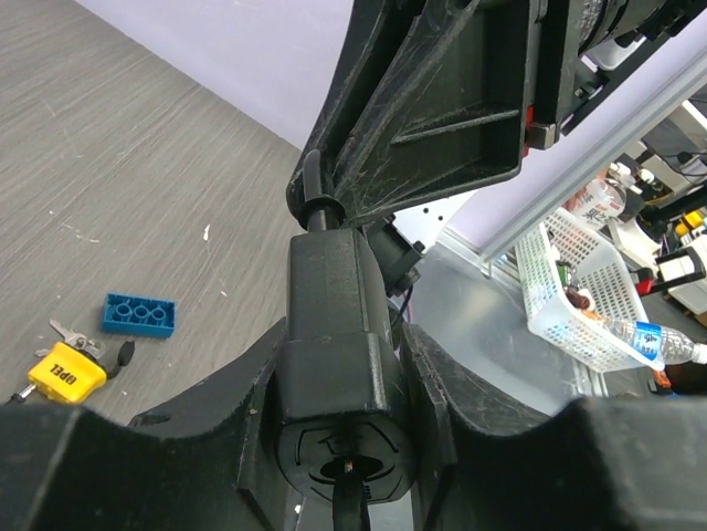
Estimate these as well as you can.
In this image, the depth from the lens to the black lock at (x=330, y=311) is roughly 10.1 cm.
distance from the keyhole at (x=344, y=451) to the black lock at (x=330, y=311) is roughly 2.8 cm
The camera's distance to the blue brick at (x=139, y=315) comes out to 45.5 cm.
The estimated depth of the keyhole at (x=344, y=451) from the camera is 9.1 cm.
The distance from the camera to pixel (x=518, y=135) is 17.0 cm.
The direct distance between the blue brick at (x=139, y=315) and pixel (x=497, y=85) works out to 40.0 cm.
